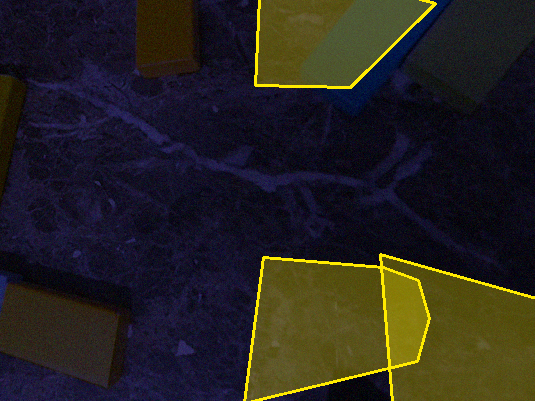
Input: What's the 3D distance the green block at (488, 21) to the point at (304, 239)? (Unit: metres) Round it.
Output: 0.11 m.
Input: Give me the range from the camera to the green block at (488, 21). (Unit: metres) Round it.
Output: 0.20 m.
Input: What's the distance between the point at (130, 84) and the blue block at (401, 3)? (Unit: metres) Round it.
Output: 0.13 m.
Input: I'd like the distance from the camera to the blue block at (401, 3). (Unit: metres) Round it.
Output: 0.21 m.
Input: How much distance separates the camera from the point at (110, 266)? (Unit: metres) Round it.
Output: 0.21 m.
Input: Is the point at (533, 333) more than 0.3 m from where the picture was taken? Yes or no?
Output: No.
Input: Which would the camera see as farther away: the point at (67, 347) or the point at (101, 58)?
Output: The point at (101, 58).
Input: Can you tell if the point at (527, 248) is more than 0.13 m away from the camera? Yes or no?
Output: Yes.
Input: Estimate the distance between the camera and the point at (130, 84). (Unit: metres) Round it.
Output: 0.22 m.
